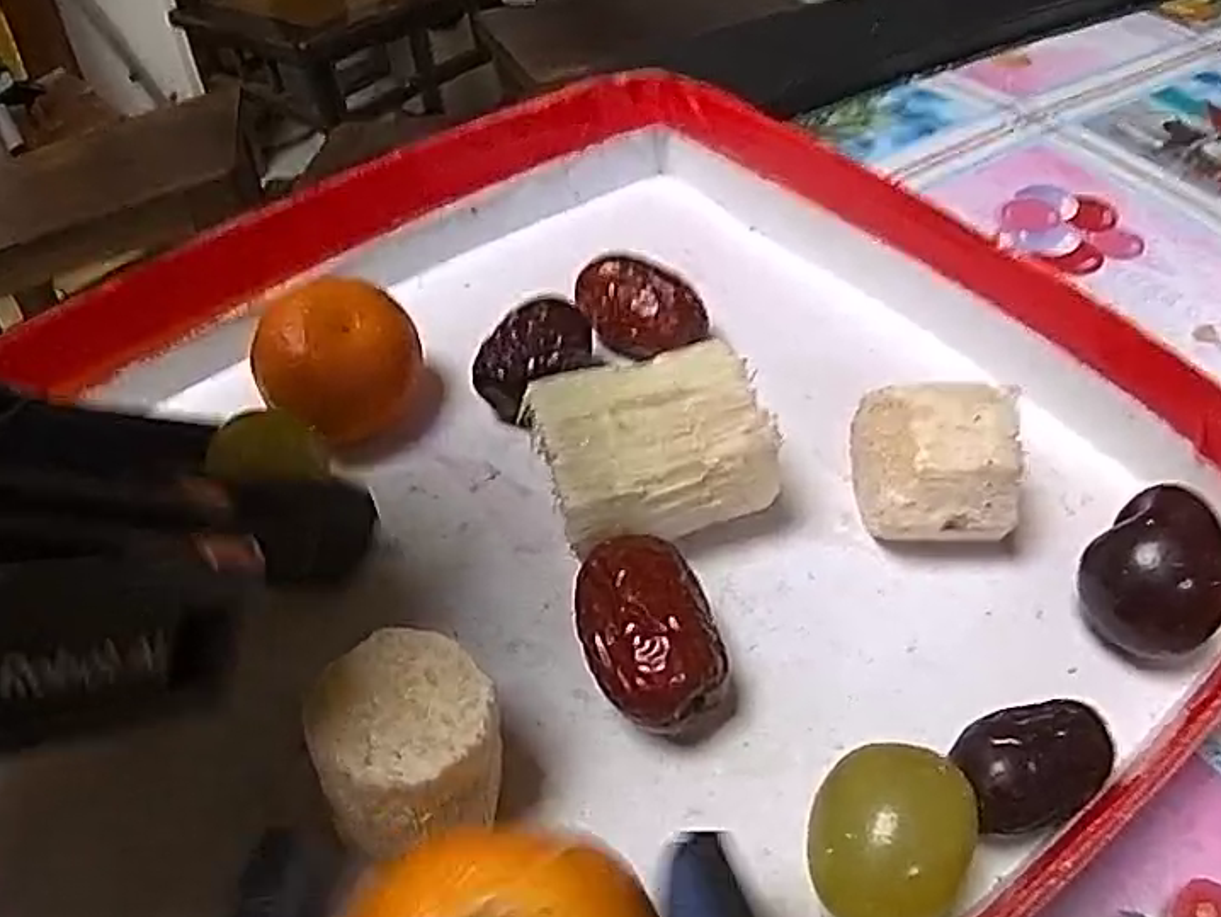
Input: To get to the dark fruit at (1036,766), what vertical direction in the photo does the date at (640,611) need to move in?
Output: Down.
Input: Horizontally in the photo, is the path from the date to the dark fruit at (1036,766) to the right or to the left?
Output: Right.
Input: Would the date be narrow enough to fit between fingers spread 30mm apart? Write 1 for yes and 0 for no.
Output: 1
